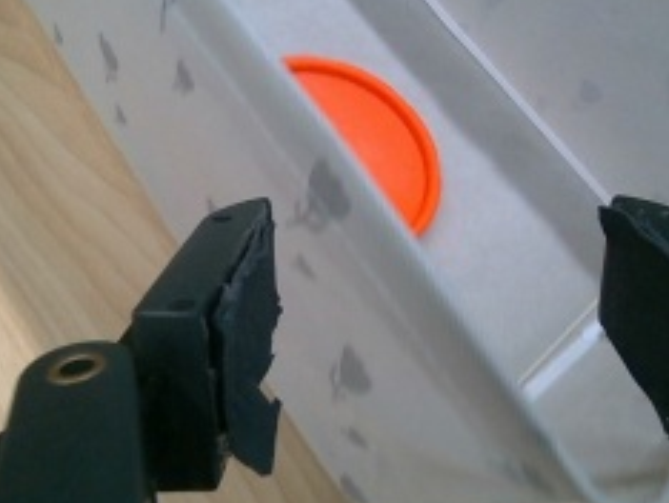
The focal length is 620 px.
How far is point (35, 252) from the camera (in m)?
0.326
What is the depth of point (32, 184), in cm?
34.3
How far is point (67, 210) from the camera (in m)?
0.342
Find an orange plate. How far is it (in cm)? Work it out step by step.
Location: (373, 118)
Edge pixels: (330, 61), (437, 202)
Size in the image = sqrt((437 - 330)^2 + (202 - 61)^2) = 177 px
True size: about 11.6 cm
Depth = focal length * true size / size in the image = 620 * 11.6 / 177 = 40.6 cm
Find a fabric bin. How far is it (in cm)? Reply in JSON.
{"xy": [613, 61], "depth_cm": 41.2}
